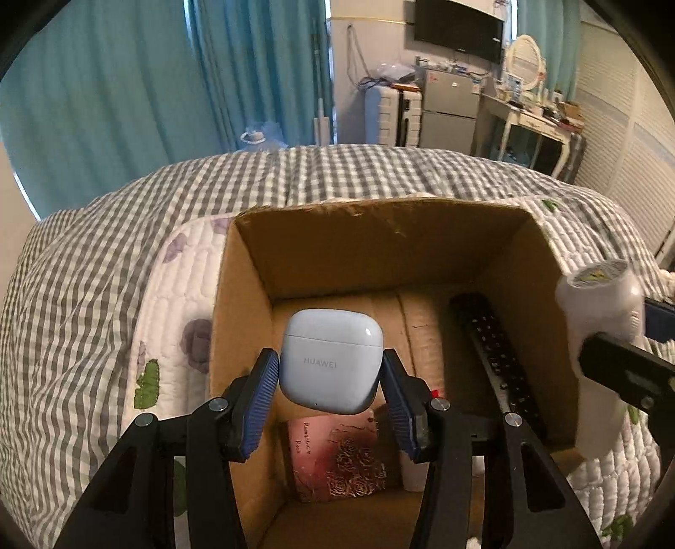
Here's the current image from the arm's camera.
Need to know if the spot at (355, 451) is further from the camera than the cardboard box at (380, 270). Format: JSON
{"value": false}
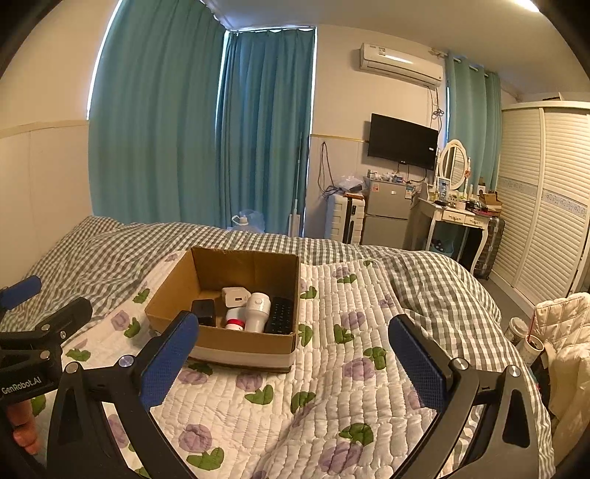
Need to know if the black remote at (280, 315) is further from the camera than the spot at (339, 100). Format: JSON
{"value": false}
